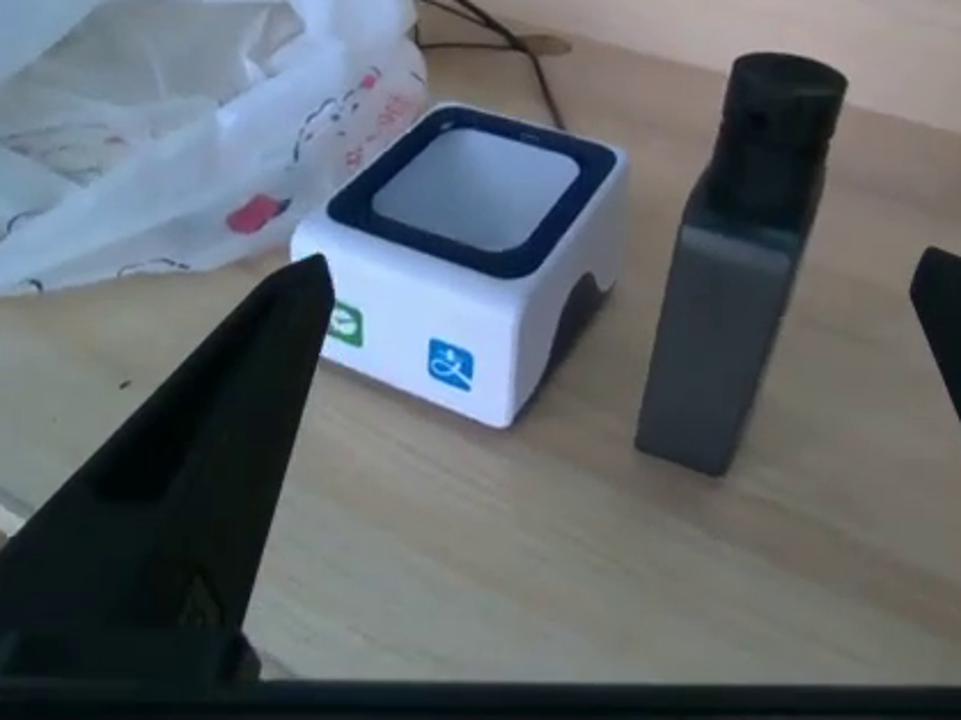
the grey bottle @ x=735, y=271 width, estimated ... 0.035 m
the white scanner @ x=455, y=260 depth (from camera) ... 0.263 m
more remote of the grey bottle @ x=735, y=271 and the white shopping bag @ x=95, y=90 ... the white shopping bag
